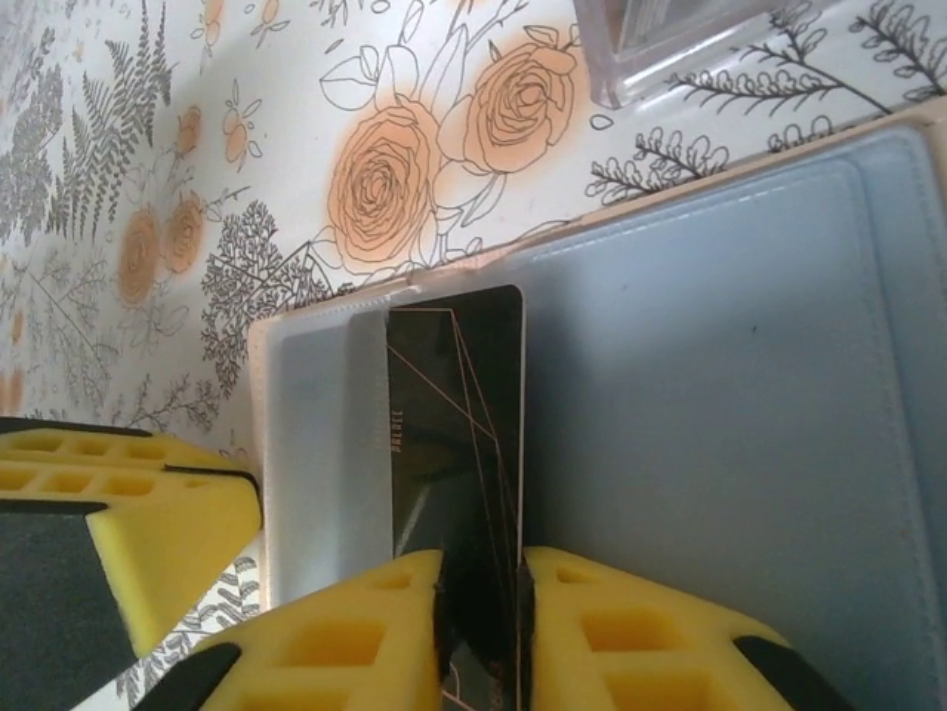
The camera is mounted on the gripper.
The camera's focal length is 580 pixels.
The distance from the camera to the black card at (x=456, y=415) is 9 centimeters.
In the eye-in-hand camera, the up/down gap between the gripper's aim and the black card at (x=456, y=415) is 2 centimeters up.
